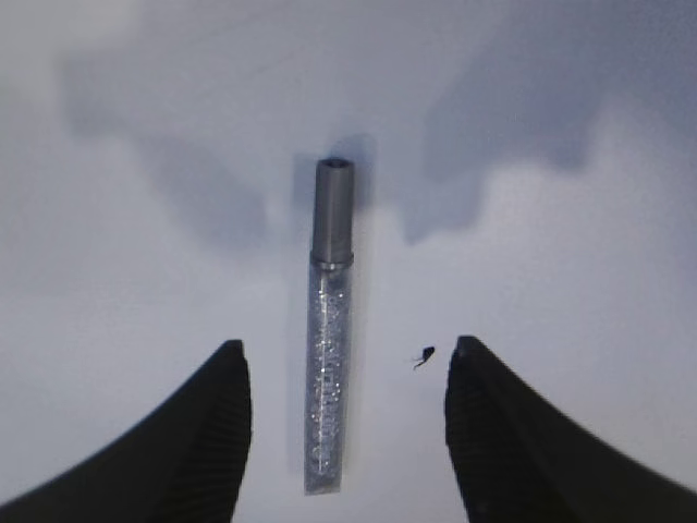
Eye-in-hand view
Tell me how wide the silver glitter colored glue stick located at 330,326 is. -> 1.4 cm
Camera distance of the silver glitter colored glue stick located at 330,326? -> 17.5 cm or so.
